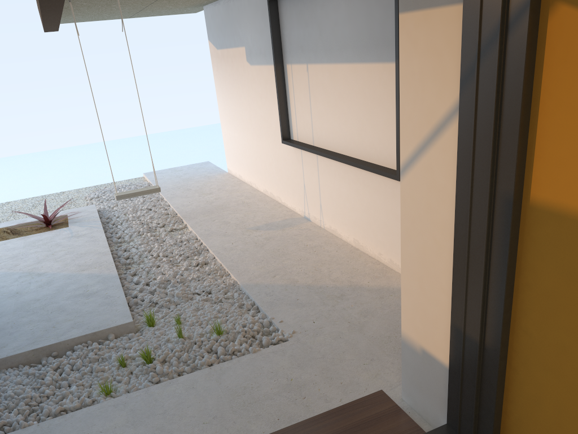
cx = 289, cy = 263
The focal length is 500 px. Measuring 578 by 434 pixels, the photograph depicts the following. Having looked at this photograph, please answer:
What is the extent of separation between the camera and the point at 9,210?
677 centimetres

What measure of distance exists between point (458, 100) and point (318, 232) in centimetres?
310

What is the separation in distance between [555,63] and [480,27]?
9.7 inches

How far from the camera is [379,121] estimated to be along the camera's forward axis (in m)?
3.45

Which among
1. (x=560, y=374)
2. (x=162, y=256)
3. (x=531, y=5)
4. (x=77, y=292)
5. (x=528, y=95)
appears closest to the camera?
(x=531, y=5)

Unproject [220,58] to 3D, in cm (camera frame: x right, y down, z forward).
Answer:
(-86, -261, 633)

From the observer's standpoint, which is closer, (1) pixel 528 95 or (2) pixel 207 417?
(1) pixel 528 95

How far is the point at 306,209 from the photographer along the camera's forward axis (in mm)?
5041

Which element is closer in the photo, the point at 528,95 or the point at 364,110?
the point at 528,95

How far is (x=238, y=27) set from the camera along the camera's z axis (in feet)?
18.1

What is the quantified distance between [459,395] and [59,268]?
362 cm

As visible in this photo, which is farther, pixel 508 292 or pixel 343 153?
pixel 343 153

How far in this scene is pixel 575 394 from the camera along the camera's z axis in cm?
147

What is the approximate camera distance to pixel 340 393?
2.54m

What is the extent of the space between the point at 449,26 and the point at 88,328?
2.78 metres

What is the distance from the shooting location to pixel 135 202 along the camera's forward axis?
641 cm

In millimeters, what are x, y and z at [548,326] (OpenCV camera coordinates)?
(784, 189, 1506)

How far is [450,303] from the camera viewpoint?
6.29ft

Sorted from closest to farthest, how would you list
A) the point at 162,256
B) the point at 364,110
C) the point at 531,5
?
the point at 531,5 < the point at 364,110 < the point at 162,256

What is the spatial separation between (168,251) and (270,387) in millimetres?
2426

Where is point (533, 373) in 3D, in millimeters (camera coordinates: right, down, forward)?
(789, 352, 1611)

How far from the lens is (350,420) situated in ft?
7.26

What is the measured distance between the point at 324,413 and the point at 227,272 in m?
2.05
